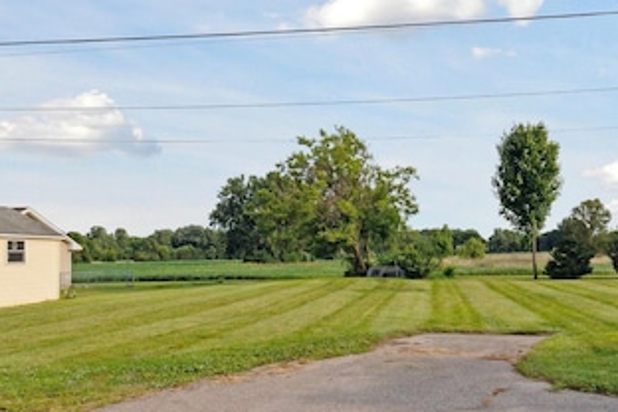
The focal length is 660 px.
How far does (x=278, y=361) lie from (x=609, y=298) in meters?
14.3

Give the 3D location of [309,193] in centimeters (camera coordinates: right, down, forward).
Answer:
(24, -78, 4402)

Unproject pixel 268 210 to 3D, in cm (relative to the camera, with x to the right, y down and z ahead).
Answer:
(-249, 40, 4575)

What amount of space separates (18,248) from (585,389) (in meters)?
24.5

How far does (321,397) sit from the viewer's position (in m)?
7.97

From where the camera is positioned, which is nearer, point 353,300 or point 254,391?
point 254,391

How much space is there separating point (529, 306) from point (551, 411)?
13198 mm

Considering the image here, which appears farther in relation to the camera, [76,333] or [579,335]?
[76,333]

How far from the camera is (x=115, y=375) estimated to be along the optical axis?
10.0 meters

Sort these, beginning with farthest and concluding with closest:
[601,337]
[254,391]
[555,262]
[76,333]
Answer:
1. [555,262]
2. [76,333]
3. [601,337]
4. [254,391]

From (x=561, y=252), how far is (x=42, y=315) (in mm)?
28684

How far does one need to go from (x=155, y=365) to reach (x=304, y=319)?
653cm

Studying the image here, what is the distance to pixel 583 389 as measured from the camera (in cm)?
755

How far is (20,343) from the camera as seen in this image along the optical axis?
14139 millimetres

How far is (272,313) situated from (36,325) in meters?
5.65

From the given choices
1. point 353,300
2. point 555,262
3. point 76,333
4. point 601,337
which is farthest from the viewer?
point 555,262

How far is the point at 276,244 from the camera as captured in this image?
49.2m

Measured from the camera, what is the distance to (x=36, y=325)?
17796mm

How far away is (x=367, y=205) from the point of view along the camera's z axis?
44.3 metres

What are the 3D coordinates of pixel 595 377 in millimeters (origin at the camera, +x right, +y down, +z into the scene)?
(3705, 2240, 8036)

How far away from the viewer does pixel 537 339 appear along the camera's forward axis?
1218cm

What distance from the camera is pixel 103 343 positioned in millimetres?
13523

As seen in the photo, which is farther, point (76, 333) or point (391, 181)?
point (391, 181)
